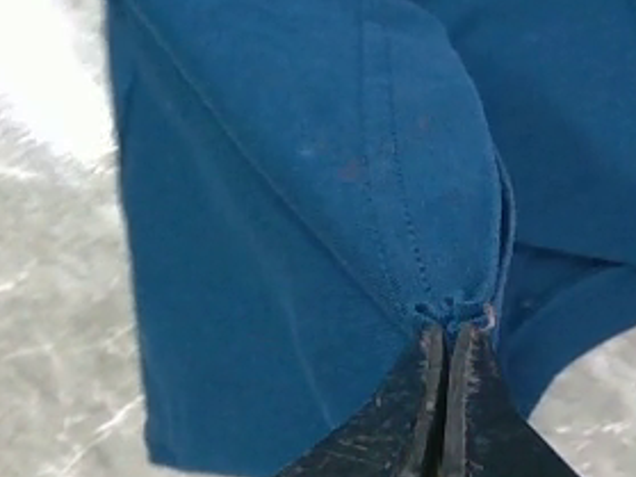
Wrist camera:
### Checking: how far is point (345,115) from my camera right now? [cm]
I'd estimate 18.9cm.

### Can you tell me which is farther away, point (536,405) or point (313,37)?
It would be point (536,405).

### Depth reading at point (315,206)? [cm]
It's 18.4cm away.

